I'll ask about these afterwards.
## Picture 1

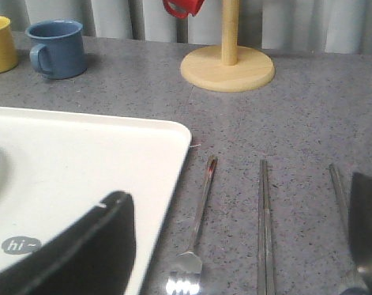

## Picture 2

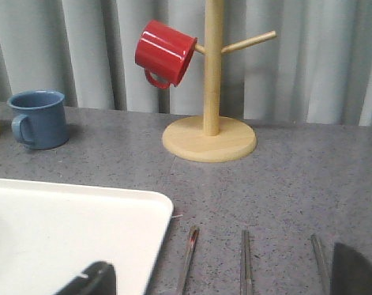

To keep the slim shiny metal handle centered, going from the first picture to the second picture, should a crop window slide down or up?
down
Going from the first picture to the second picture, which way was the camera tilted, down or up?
up
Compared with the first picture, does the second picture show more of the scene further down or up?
up
